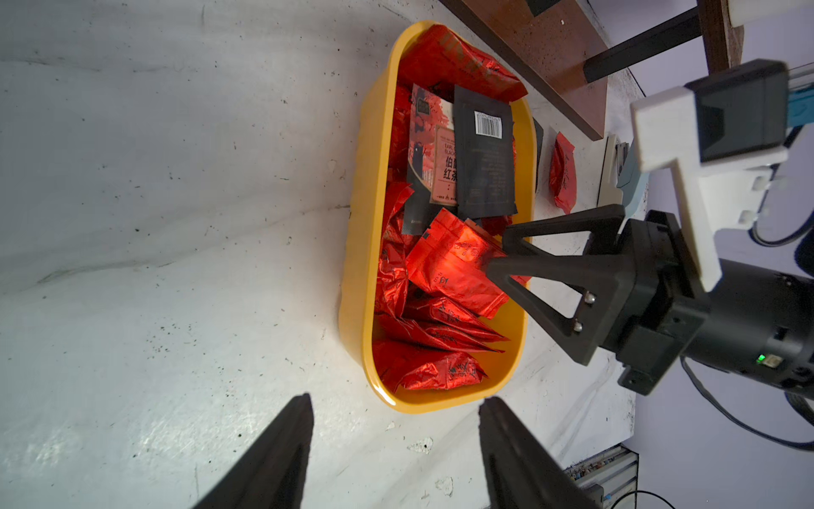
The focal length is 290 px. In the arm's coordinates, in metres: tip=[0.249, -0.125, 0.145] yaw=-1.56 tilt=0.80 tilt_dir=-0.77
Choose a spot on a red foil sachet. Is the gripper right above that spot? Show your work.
Red foil sachet: at (411, 366)
Spot straight below the gripper: (291, 339)
Error right in the image ≈ 0.062 m
Error up in the image ≈ -0.015 m
Image right, in the arm's axes = (cos(yaw), sin(yaw)) = (cos(-1.56), sin(-1.56)) = (0.011, -1.000)
Image up, in the arm's axes = (-sin(yaw), cos(yaw)) = (1.000, 0.011)
Move = error right × image right + error up × image up = 0.062 × (0.011, -1.000) + (-0.015) × (1.000, 0.011) = (-0.014, -0.062) m
Goal = tip + move = (0.249, -0.125) + (-0.014, -0.062) = (0.235, -0.187) m
Length of the move = √((-0.014)² + (-0.062)²) = 0.064 m
Lined up (within 0.02 m)? 0.064 ≥ 0.02, so no
